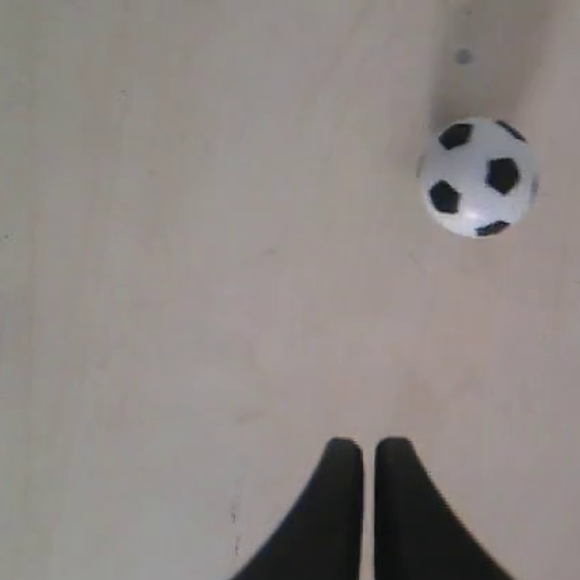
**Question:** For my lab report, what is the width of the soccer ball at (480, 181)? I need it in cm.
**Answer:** ~3.2 cm

